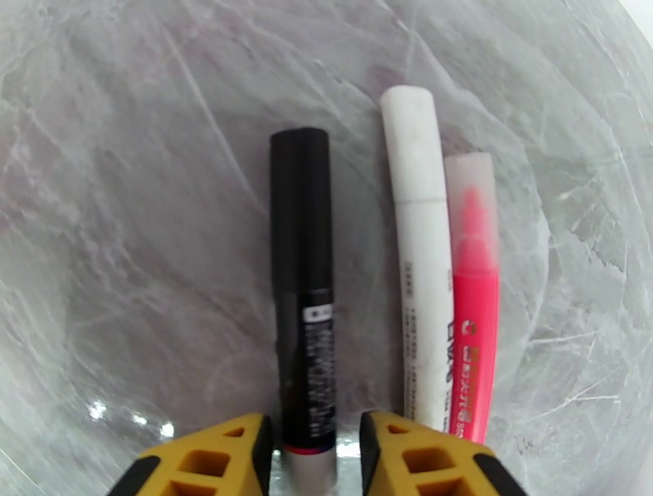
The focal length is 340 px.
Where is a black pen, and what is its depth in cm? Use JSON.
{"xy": [301, 286], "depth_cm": 7.8}
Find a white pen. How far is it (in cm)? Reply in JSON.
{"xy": [423, 245], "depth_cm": 8.4}
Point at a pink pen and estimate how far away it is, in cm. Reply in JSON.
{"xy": [474, 286], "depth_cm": 9.2}
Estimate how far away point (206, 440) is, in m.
0.072
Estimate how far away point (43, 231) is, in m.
0.073
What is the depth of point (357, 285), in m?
0.095
